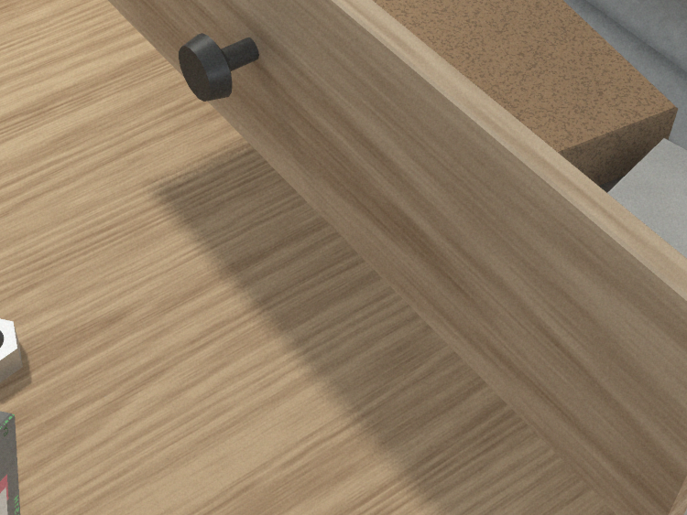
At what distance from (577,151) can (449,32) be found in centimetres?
8.8

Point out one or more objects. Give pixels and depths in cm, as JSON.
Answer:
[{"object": "nut", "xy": [0, 359], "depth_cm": 62.4}]

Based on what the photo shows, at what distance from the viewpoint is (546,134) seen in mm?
498

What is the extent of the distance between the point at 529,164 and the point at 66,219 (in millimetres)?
411

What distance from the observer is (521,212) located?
383 millimetres

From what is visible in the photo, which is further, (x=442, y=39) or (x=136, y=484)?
(x=136, y=484)

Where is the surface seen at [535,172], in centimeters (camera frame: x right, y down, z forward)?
(5.9, -2.6, 36.8)

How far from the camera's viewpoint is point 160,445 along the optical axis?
2.010 ft

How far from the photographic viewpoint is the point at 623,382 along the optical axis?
1.245 feet

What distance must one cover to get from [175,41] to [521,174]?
0.24 m

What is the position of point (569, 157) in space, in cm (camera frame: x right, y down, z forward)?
(9.4, -4.2, 49.7)

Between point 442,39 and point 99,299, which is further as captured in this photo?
point 99,299

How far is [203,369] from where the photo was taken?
0.65m

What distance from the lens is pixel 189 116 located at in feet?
2.55

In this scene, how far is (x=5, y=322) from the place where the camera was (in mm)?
640

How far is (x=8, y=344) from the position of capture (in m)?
0.63

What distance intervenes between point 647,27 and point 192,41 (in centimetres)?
23.8

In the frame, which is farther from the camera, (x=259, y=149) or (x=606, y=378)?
(x=259, y=149)
